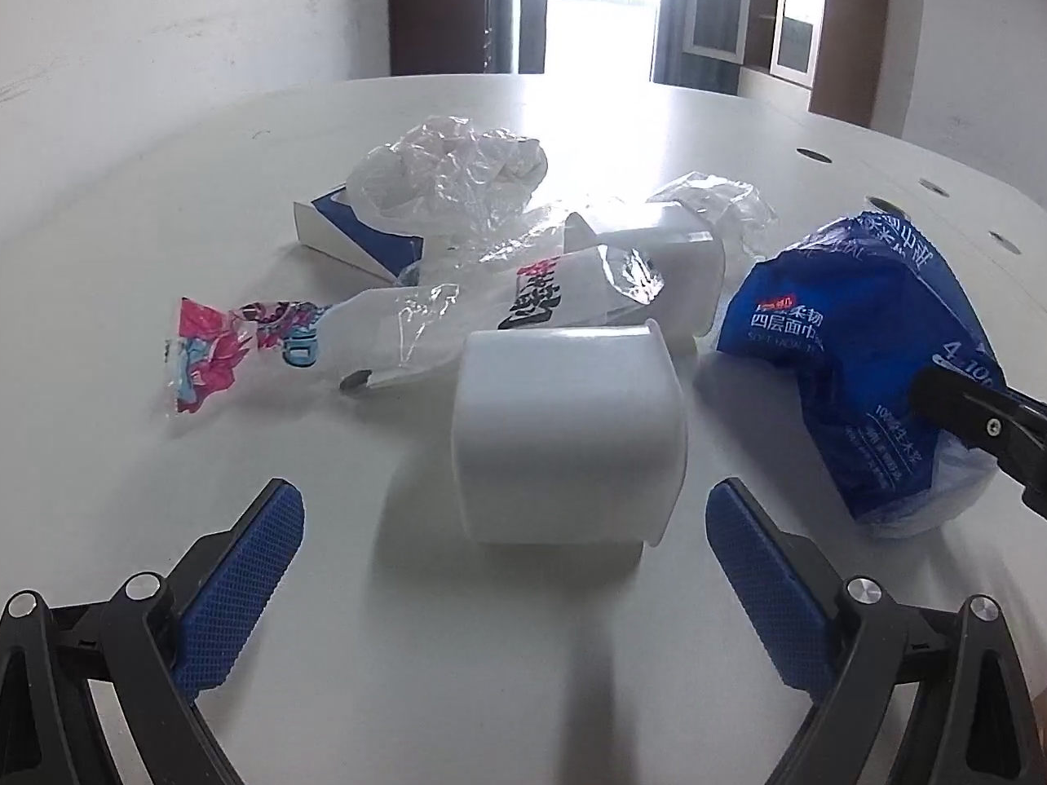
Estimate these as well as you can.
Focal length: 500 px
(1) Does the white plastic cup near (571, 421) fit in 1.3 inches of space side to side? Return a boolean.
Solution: false
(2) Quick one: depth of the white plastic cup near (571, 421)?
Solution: around 5.1 inches
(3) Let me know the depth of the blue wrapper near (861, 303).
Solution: around 6.3 inches
